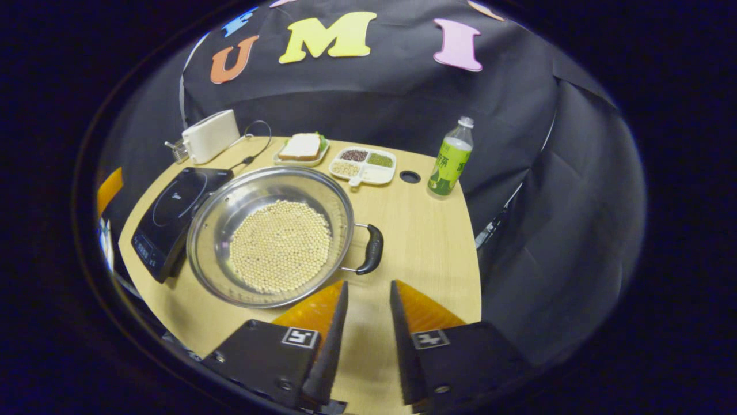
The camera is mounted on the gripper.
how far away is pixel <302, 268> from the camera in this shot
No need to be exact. roughly 25 centimeters
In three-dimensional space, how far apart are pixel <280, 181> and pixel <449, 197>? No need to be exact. roughly 37 centimeters
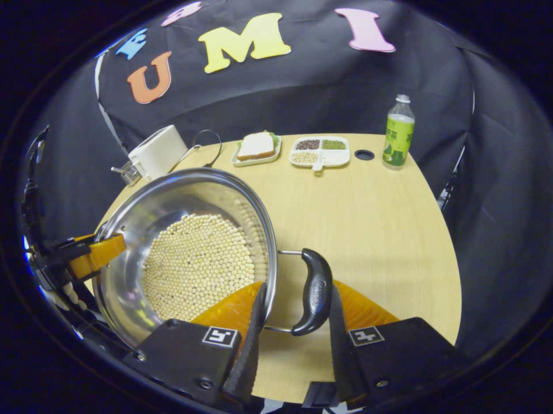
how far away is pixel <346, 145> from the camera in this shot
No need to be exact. roughly 48 centimeters
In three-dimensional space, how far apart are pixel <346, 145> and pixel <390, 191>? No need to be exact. roughly 22 centimeters
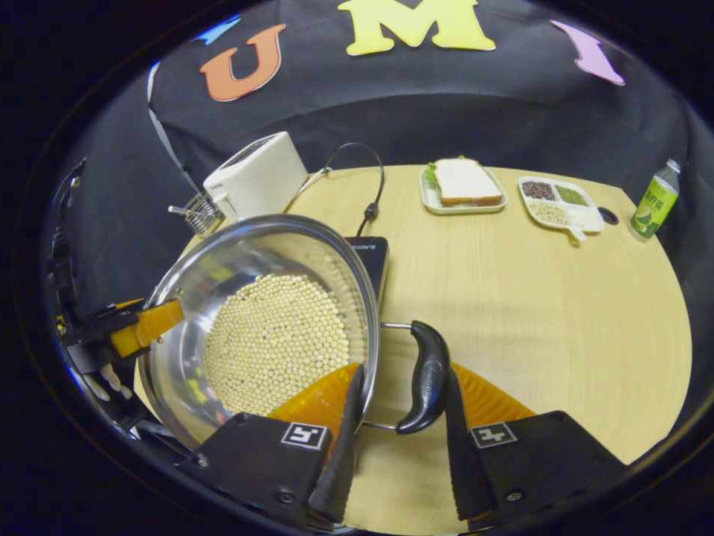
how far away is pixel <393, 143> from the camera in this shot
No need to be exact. roughly 56 centimeters
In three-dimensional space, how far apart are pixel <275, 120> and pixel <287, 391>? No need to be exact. roughly 74 centimeters
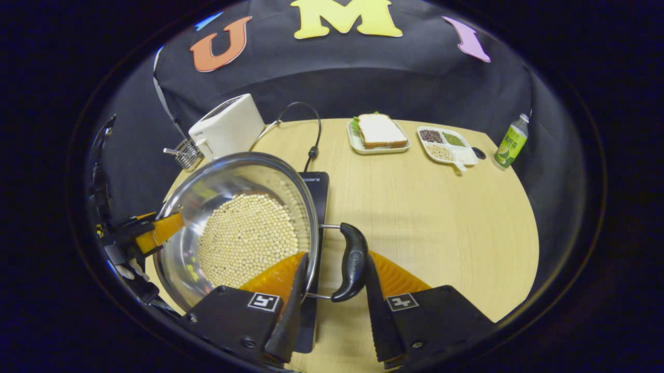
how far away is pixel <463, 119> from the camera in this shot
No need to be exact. roughly 50 centimeters
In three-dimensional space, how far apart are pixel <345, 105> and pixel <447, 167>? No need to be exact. roughly 44 centimeters
